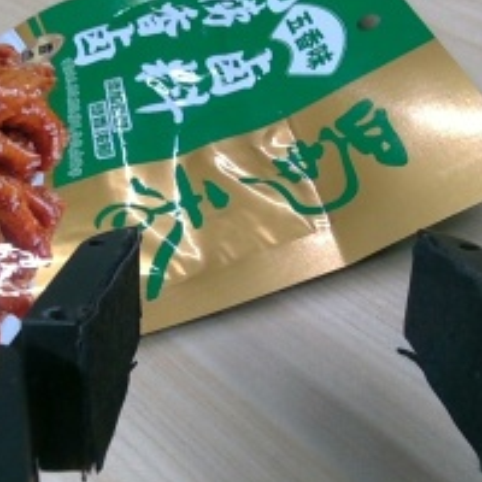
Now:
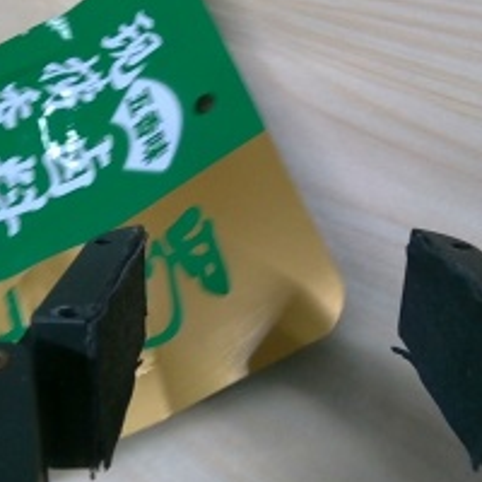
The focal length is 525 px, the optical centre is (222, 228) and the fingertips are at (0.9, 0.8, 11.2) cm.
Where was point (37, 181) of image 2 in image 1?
[199, 81]
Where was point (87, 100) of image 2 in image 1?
[244, 20]
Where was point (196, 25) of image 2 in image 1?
out of view
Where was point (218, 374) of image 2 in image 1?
[392, 230]
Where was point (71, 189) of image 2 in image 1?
[232, 90]
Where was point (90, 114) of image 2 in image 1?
[248, 32]
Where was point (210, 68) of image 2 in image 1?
out of view
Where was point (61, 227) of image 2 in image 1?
[225, 119]
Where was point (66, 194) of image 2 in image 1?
[228, 93]
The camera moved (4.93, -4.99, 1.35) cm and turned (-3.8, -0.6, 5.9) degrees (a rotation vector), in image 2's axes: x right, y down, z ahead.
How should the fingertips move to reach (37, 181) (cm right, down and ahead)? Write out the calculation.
In image 1: (199, 81)
Lens distortion: small
With the camera's turn undone = (199, 81) rotated by (3.8, 0.6, -5.9) degrees = (187, 46)
Disparity in x = 187 - 37 = 150 px
Pixels from centre = 187 - 222 = -35 px
Depth = (focal length * move right - pixels from centre * move ahead) / disparity = (525 * 4.93 - (-35) * 1.35) / 150 = (2588.25 - (-47.25)) / 150 = 2635.5 / 150 = 17.6 cm
Right of the camera = (x - centre x) * depth / focal length = (37 - 222) * 17.6 / 525 = -6.2 cm
Down from the camera = (y - centre y) * depth / focal length = (181 - 228) * 17.6 / 525 = -1.6 cm
From the fingertips = (right, down, depth) - fingertips = (-6.2, -1.6, 17.6) - (0.9, 0.8, 11.2) = (-7.1, -2.4, 6.4) cm
Between the fingers? no
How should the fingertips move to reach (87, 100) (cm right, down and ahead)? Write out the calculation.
In image 1: (244, 20)
Lens distortion: small
With the camera's turn undone = (244, 20) rotated by (3.8, 0.6, -5.9) degrees = (226, -23)
Disparity in x = 226 - 87 = 139 px
Pixels from centre = 226 - 222 = 4 px
Depth = (focal length * move right - pixels from centre * move ahead) / disparity = (525 * 4.93 - 4 * 1.35) / 139 = (2588.25 - 5.4) / 139 = 2582.85 / 139 = 18.6 cm
Right of the camera = (x - centre x) * depth / focal length = (87 - 222) * 18.6 / 525 = -4.8 cm
Down from the camera = (y - centre y) * depth / focal length = (100 - 228) * 18.6 / 525 = -4.5 cm
From the fingertips = (right, down, depth) - fingertips = (-4.8, -4.5, 18.6) - (0.9, 0.8, 11.2) = (-5.7, -5.3, 7.4) cm
Between the fingers? no
